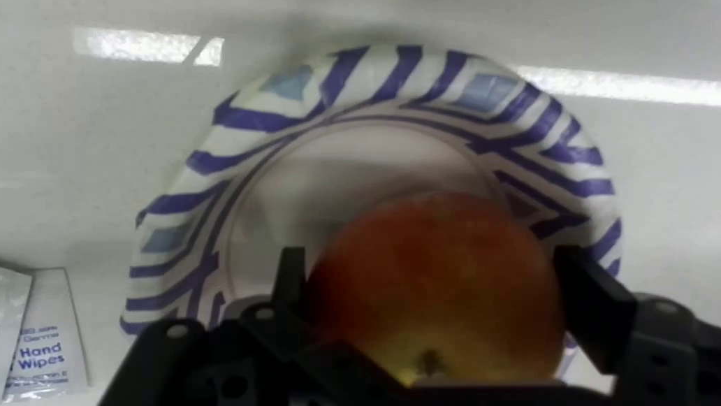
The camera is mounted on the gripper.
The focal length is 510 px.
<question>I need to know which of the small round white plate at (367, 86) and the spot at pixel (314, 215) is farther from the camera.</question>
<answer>The spot at pixel (314, 215).</answer>
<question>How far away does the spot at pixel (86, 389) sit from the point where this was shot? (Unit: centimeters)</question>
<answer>~18.3 cm.</answer>
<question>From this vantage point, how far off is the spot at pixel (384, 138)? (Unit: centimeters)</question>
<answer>~16.4 cm.</answer>
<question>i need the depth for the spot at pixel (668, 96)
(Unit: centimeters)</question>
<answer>~18.0 cm.</answer>
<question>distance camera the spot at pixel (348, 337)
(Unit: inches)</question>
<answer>~5.2 in.</answer>
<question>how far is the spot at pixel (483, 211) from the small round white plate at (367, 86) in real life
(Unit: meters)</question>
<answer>~0.047 m.</answer>
